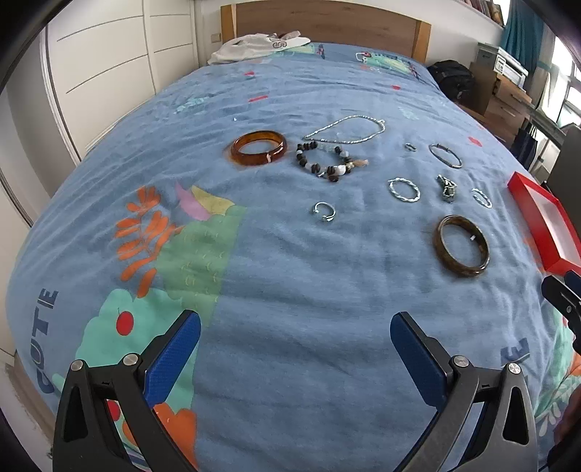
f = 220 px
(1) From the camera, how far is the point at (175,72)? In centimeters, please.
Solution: 105.0 centimeters.
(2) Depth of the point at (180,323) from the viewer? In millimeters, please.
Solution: 90 millimeters.
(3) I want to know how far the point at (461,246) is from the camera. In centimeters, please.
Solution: 19.1 centimeters.
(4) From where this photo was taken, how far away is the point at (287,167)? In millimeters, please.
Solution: 253 millimeters.
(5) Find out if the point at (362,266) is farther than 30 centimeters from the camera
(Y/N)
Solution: N.
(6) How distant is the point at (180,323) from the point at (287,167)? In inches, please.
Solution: 8.4 inches.
